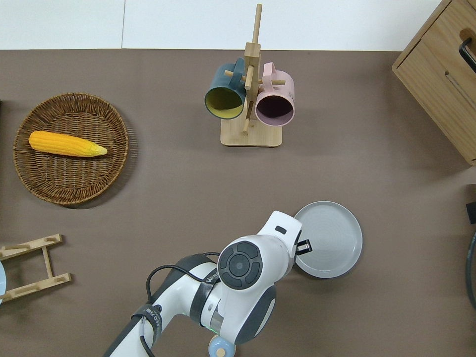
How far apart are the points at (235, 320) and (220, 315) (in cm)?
2.6
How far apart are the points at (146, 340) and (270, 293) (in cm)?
19.3
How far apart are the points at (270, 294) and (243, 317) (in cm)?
5.6
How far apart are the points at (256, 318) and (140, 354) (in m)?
0.17
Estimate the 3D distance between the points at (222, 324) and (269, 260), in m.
0.12
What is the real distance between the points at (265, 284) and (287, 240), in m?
0.12
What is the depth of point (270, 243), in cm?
55.9
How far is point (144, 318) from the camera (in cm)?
49.5
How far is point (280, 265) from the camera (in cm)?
56.5
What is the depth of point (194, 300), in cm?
55.1
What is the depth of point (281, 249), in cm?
60.1
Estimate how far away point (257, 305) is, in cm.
53.0
